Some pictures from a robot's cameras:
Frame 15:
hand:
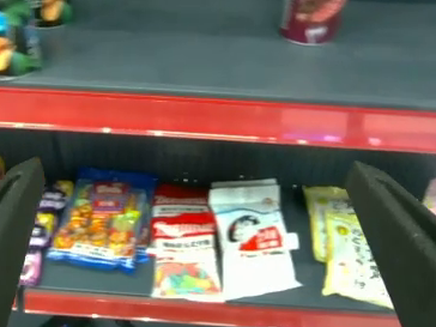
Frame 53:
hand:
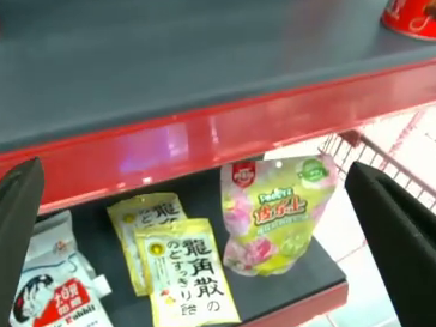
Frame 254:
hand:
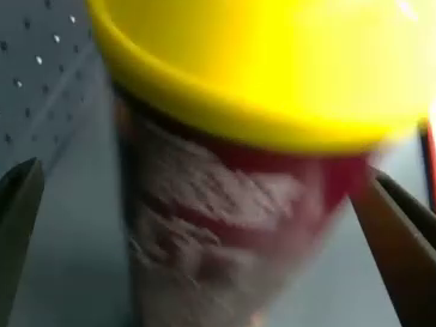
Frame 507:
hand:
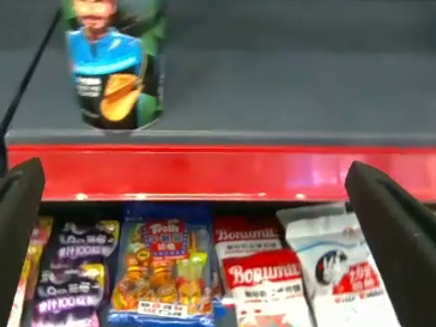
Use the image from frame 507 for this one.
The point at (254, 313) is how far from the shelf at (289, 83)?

14.7 inches

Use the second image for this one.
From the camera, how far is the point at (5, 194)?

4.0 inches

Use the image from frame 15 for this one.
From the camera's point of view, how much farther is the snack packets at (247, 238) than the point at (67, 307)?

3.8 inches

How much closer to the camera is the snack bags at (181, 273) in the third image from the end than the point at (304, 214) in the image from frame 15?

9.4 inches

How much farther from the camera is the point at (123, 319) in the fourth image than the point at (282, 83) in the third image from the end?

10.2 inches

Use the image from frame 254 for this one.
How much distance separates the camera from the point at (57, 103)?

10.8 inches

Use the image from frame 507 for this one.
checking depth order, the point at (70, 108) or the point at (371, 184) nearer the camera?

the point at (371, 184)

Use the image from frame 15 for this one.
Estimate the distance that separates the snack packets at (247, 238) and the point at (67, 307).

13.2 inches

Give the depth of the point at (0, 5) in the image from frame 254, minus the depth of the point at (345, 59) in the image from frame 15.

-10.7 inches

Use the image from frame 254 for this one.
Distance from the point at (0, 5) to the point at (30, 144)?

3.4 inches

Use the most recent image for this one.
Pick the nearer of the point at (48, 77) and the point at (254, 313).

the point at (48, 77)

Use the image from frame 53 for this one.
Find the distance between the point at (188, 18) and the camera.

14.1 inches

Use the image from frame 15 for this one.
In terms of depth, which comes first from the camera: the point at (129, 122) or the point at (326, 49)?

the point at (129, 122)

